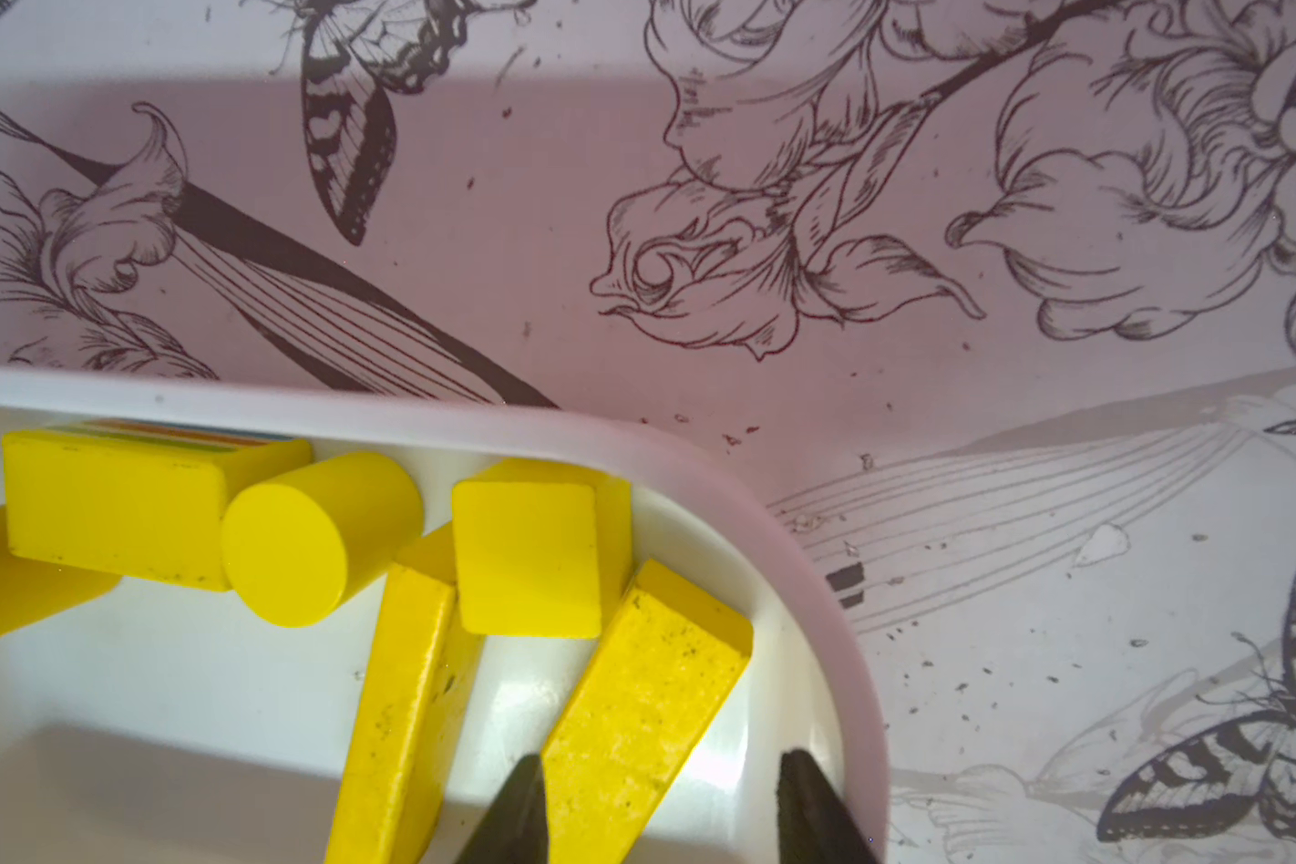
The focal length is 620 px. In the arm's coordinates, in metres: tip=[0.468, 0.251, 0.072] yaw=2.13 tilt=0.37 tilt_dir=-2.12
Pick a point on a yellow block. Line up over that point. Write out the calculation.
Yellow block: at (674, 646)
Going straight down, the gripper lands at: (695, 665)
Error right in the image ≈ -0.005 m
Error up in the image ≈ 0.004 m
Image right, in the arm's axes = (cos(yaw), sin(yaw)) = (cos(2.13), sin(2.13)) = (-0.531, 0.848)
Image up, in the arm's axes = (-sin(yaw), cos(yaw)) = (-0.848, -0.531)
Move = error right * image right + error up * image up = -0.005 * (-0.531, 0.848) + 0.004 * (-0.848, -0.531) = (-0.001, -0.006) m
Goal = tip + move = (0.468, 0.251) + (-0.001, -0.006) = (0.467, 0.245) m
Length of the move = sqrt((-0.001)^2 + (-0.006)^2) = 0.006 m
Lined up already (within 0.02 m)? 0.006 < 0.02, so yes
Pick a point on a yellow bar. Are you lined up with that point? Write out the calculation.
Yellow bar: at (426, 650)
Going straight down, the gripper lands at: (695, 665)
Error right in the image ≈ -0.056 m
Error up in the image ≈ 0.004 m
Image right, in the arm's axes = (cos(yaw), sin(yaw)) = (cos(2.13), sin(2.13)) = (-0.531, 0.848)
Image up, in the arm's axes = (-sin(yaw), cos(yaw)) = (-0.848, -0.531)
Move = error right * image right + error up * image up = -0.056 * (-0.531, 0.848) + 0.004 * (-0.848, -0.531) = (0.026, -0.050) m
Goal = tip + move = (0.468, 0.251) + (0.026, -0.050) = (0.494, 0.201) m
Length of the move = sqrt(0.026^2 + (-0.050)^2) = 0.056 m
Lined up (within 0.02 m)? 0.056 >= 0.02, so no
